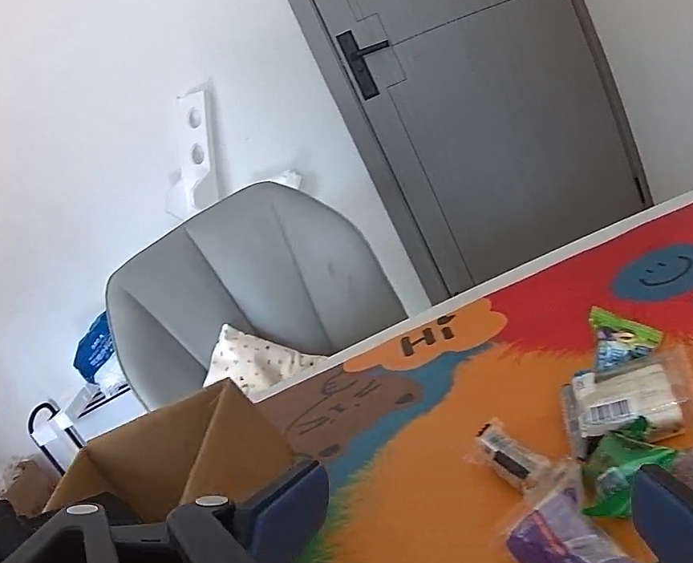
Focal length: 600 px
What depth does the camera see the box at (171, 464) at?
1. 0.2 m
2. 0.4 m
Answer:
2
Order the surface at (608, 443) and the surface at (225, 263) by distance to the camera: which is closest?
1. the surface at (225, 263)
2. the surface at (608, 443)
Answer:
2
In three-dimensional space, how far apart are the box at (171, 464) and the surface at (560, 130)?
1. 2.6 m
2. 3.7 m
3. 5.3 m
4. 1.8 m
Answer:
4
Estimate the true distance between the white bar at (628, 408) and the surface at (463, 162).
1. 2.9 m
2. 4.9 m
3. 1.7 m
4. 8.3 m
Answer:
3
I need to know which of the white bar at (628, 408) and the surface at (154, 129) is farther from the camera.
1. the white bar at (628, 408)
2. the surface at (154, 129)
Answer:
2
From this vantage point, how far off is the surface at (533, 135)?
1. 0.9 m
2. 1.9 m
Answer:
2
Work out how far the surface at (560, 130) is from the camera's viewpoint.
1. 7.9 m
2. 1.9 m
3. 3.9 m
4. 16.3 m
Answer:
2
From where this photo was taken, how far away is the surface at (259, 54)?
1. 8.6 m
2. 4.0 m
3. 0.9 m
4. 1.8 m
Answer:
4
